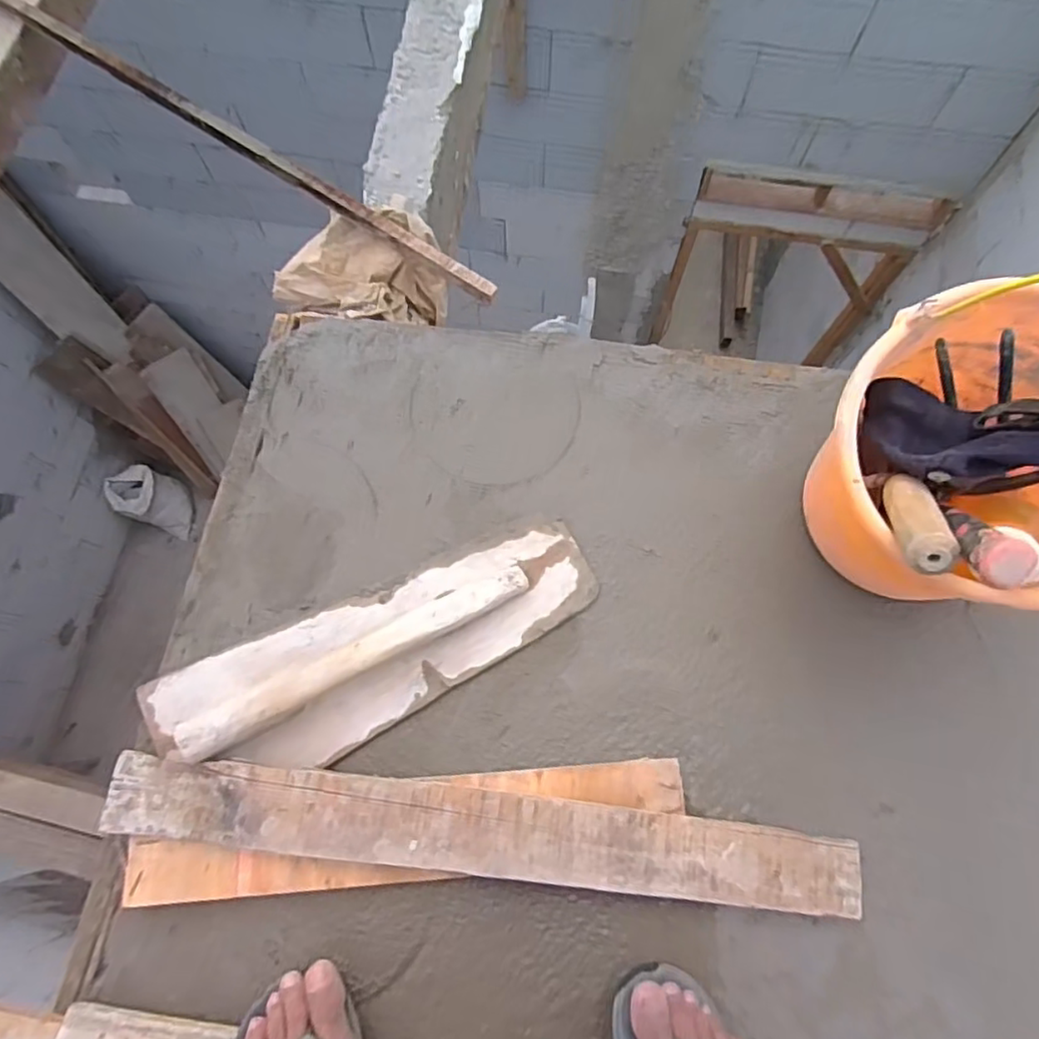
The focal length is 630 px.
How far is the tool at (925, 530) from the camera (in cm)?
49.7
